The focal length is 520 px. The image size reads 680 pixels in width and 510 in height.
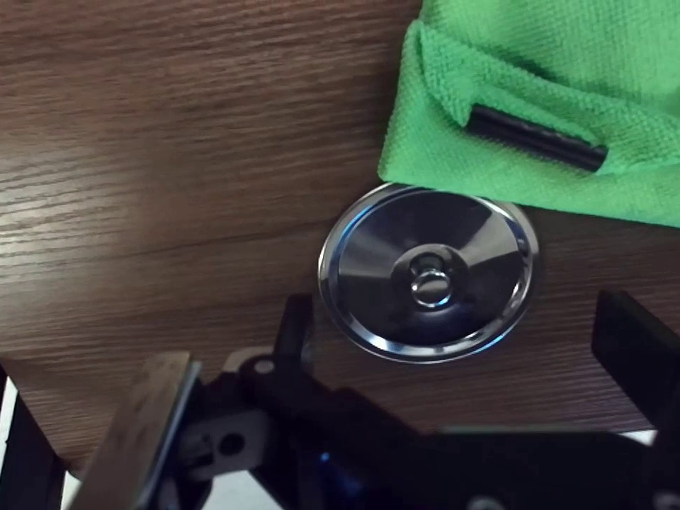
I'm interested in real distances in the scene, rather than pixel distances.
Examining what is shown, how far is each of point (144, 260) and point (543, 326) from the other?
0.190 m

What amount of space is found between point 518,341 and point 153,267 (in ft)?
0.585

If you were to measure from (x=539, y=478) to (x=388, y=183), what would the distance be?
144 millimetres

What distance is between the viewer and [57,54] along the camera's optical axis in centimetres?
19.8

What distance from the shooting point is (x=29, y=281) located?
250 millimetres

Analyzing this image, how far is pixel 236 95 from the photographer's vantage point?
0.660ft

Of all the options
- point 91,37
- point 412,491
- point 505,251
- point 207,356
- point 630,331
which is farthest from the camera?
point 207,356

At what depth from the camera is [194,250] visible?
0.238m

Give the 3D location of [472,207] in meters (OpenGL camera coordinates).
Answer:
(0.055, 0.020, -0.214)

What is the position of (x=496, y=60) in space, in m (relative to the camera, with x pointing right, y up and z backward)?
(0.053, 0.066, -0.174)

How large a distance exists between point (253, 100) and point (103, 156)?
67 mm

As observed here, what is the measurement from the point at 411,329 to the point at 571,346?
0.083m

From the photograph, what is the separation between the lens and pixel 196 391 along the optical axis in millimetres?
110

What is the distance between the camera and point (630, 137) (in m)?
0.172

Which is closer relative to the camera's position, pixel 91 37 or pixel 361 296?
pixel 91 37

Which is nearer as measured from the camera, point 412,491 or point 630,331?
point 412,491

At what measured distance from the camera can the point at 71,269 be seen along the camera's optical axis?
246 millimetres

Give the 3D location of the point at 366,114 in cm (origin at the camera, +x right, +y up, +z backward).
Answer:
(1.1, 5.5, -20.2)

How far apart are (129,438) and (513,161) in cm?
15.0

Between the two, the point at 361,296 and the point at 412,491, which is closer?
the point at 412,491

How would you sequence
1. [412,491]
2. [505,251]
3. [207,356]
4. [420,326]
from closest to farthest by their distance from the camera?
[412,491] < [505,251] < [420,326] < [207,356]

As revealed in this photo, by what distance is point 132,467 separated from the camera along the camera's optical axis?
0.090 m

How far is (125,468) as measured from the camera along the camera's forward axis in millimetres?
89
